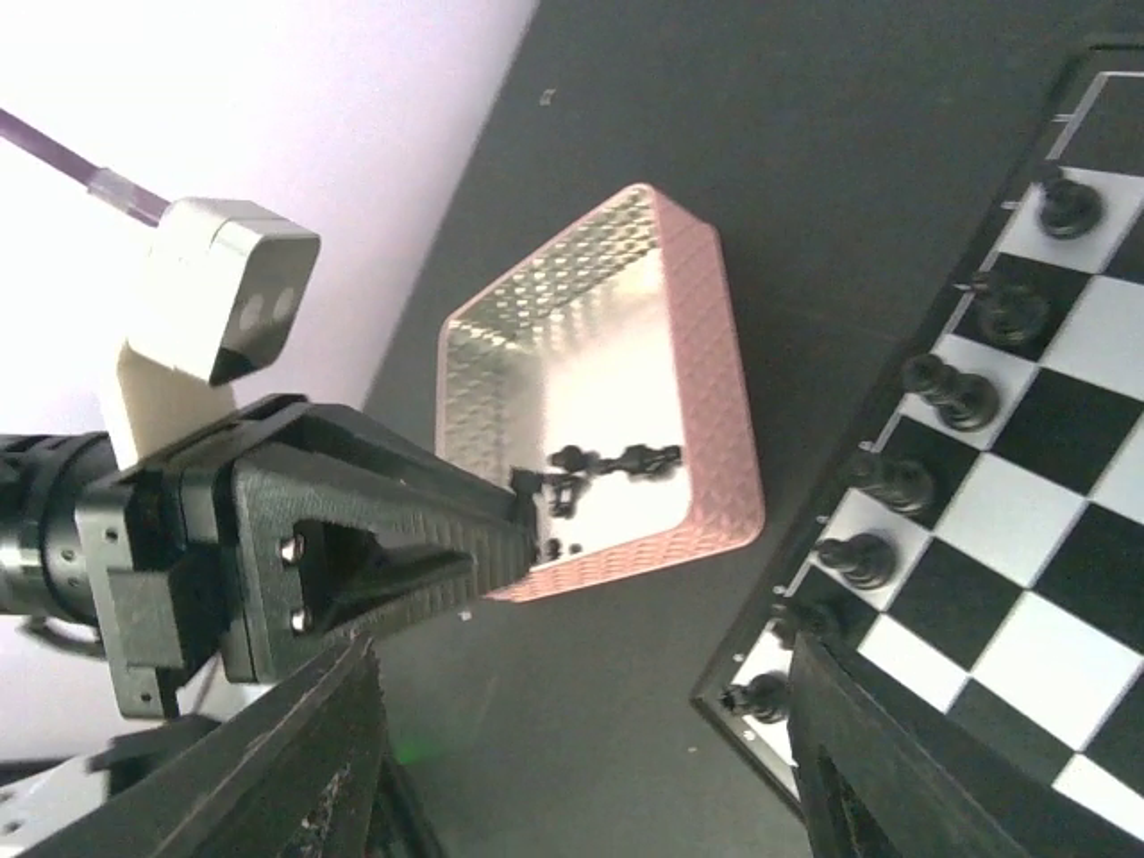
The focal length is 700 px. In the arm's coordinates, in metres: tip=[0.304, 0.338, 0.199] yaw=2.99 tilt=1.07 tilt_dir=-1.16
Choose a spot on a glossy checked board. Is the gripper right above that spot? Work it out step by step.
Glossy checked board: at (1003, 615)
Going straight down, the gripper lands at: (989, 693)
Offset right in the image ~ 0.009 m
Offset up in the image ~ 0.023 m
Image right, in the arm's axes = (cos(yaw), sin(yaw)) = (cos(2.99), sin(2.99)) = (-0.989, 0.151)
Image up, in the arm's axes = (-sin(yaw), cos(yaw)) = (-0.151, -0.989)
Move = offset right * image right + offset up * image up = 0.009 * (-0.989, 0.151) + 0.023 * (-0.151, -0.989) = (-0.012, -0.021) m
New position = tip + move = (0.304, 0.338) + (-0.012, -0.021) = (0.292, 0.317) m
Distance to move = sqrt((-0.012)**2 + (-0.021)**2) = 0.024 m
Lined up (within 0.02 m)? 0.024 >= 0.02, so no
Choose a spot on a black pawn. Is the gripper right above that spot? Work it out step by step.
Black pawn: at (962, 397)
Going straight down, the gripper lands at: (989, 693)
Offset right in the image ~ 0.016 m (as if seen from straight overhead; perspective puts the point's pixel left of the landing spot)
Offset up in the image ~ 0.086 m
Image right, in the arm's axes = (cos(yaw), sin(yaw)) = (cos(2.99), sin(2.99)) = (-0.989, 0.151)
Image up, in the arm's axes = (-sin(yaw), cos(yaw)) = (-0.151, -0.989)
Move = offset right * image right + offset up * image up = 0.016 * (-0.989, 0.151) + 0.086 * (-0.151, -0.989) = (-0.029, -0.083) m
New position = tip + move = (0.304, 0.338) + (-0.029, -0.083) = (0.275, 0.255) m
Distance to move = sqrt((-0.029)**2 + (-0.083)**2) = 0.088 m
Lined up (within 0.02 m)? 0.088 >= 0.02, so no
